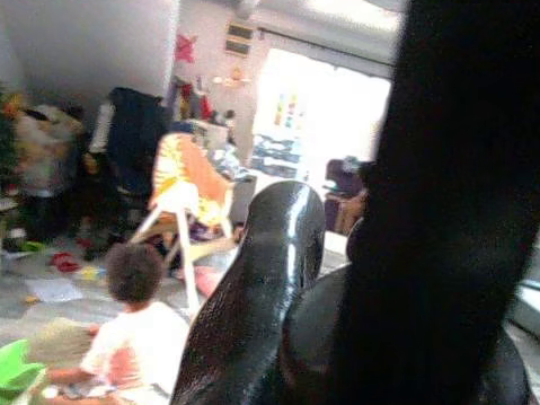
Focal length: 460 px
Input: Work out how much farther the spot at (x=24, y=402) lies from the camera than the spot at (x=326, y=284) does.
(1) 90.5 centimeters
(2) 183.7 centimeters
(3) 372.8 centimeters
Output: 1
Input: Which one is less deep in the scene, the spot at (x=508, y=188) or the spot at (x=292, y=226)?
(1) the spot at (x=508, y=188)
(2) the spot at (x=292, y=226)
Output: 1
Input: Give me the range from the camera to the spot at (x=382, y=380).
(1) 2.4 centimeters
(2) 3.7 centimeters
(3) 5.8 centimeters
(4) 9.1 centimeters
Output: 3
Input: Range to the spot at (x=471, y=384)?
(1) 9.7 centimeters
(2) 3.3 centimeters
(3) 5.6 centimeters
Output: 3
Input: Depth estimate for the spot at (x=529, y=153), please.
(1) 5.1 centimeters
(2) 2.4 centimeters
Output: 1
Input: how far away is the spot at (x=326, y=284) from the spot at (x=24, y=402)
(1) 219.0 centimeters
(2) 431.5 centimeters
(3) 111.2 centimeters
(4) 850.1 centimeters
Output: 3
